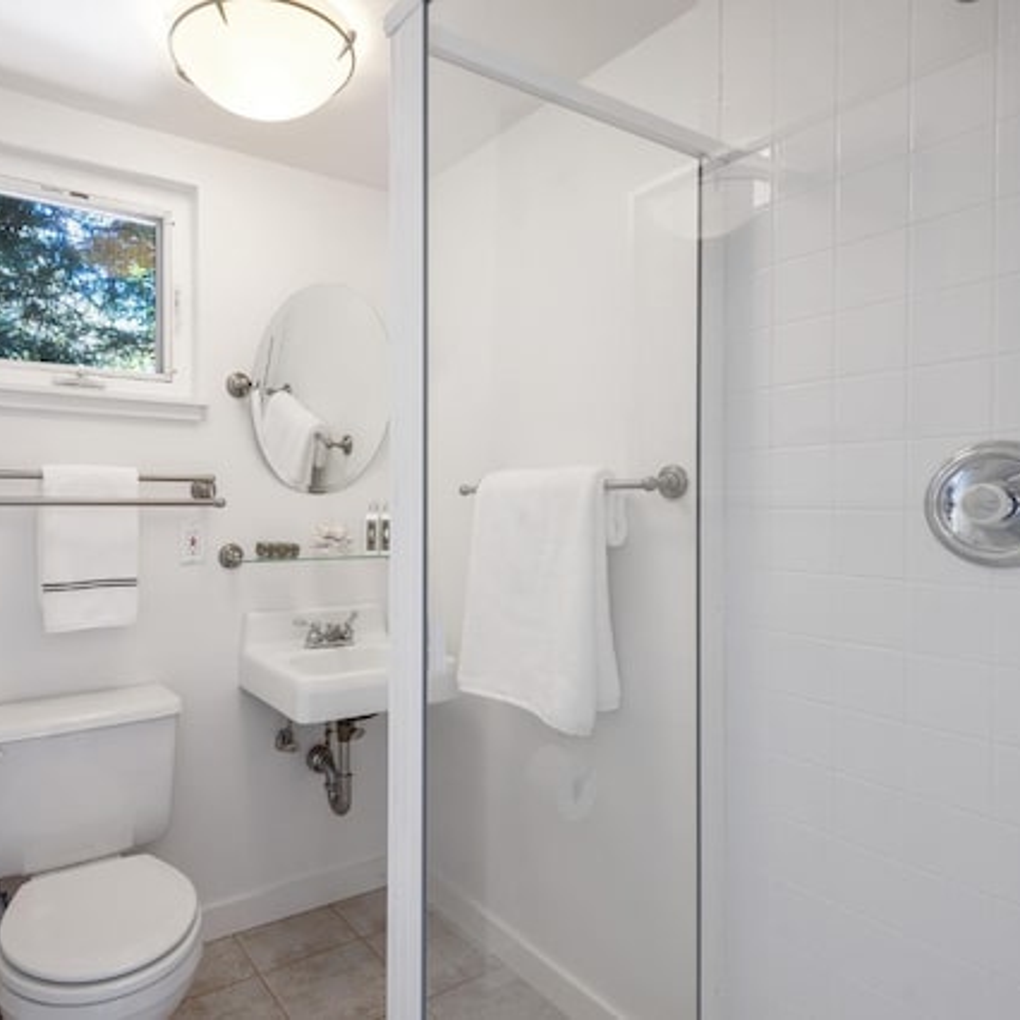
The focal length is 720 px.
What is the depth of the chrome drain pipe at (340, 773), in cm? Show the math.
Edge pixels: (353, 718), (335, 815)
Actual size ≈ 29.5 cm
Size in the image = sqrt((353 - 335)^2 + (815 - 718)^2) = 99 px
Distance = focal length * actual size / size in the image = 720 * 29.5 / 99 = 214.5 cm
